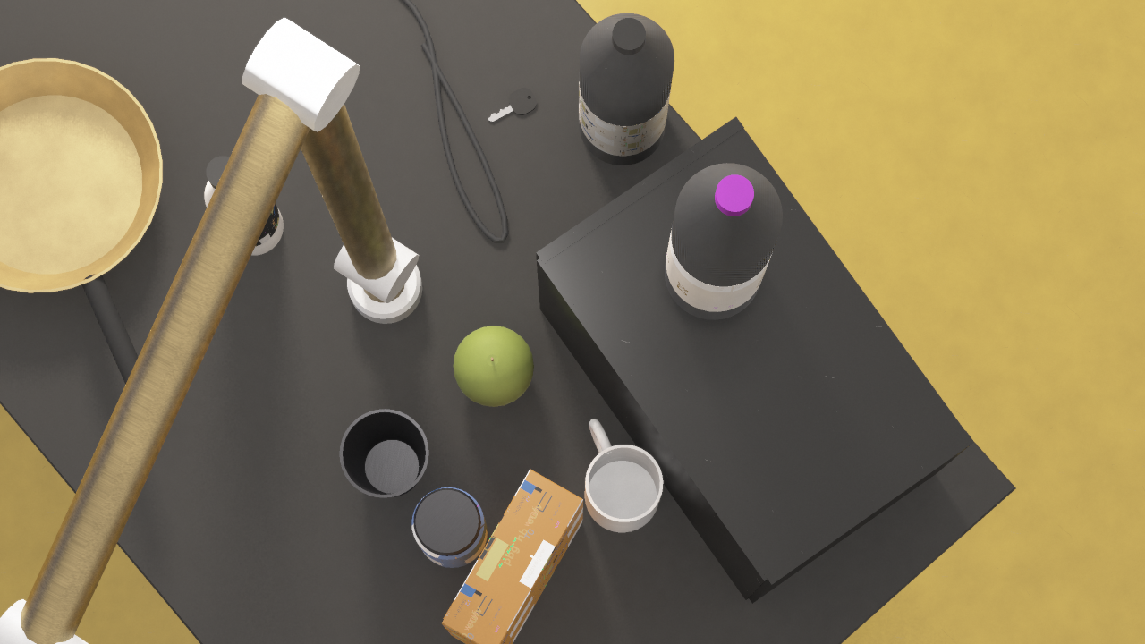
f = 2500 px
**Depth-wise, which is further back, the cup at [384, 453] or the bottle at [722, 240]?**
The cup.

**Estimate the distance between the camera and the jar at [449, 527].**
7.7 feet.

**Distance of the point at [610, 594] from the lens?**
8.1 feet.

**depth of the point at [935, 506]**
8.1 feet.

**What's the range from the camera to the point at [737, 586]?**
8.0 feet.

